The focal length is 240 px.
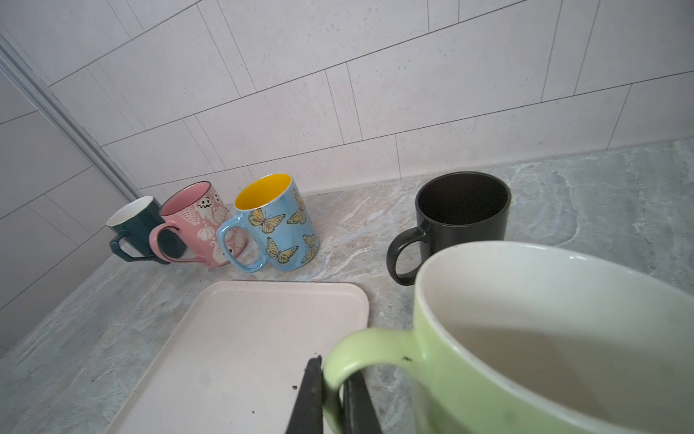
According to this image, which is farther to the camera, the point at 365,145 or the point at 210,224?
the point at 365,145

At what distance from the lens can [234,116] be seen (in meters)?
0.492

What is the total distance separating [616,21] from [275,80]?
0.464 m

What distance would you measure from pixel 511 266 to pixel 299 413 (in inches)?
3.99

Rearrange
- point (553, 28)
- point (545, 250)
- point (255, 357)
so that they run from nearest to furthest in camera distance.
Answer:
point (545, 250) → point (255, 357) → point (553, 28)

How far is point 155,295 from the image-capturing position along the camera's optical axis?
43.6cm

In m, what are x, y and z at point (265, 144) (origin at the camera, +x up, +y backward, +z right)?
(0.178, -0.518, -0.149)

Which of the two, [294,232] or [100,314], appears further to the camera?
[100,314]

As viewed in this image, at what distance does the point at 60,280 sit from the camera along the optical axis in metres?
0.567

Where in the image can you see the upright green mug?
(526, 338)

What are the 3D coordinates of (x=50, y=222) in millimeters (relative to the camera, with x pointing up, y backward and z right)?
(28, -558, -654)

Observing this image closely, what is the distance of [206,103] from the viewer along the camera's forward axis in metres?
0.488

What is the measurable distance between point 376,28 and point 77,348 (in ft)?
2.185

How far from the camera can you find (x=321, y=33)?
371mm

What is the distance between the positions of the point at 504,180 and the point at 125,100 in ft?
2.459

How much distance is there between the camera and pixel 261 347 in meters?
0.292

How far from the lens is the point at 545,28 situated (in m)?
0.312

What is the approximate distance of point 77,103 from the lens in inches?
21.80
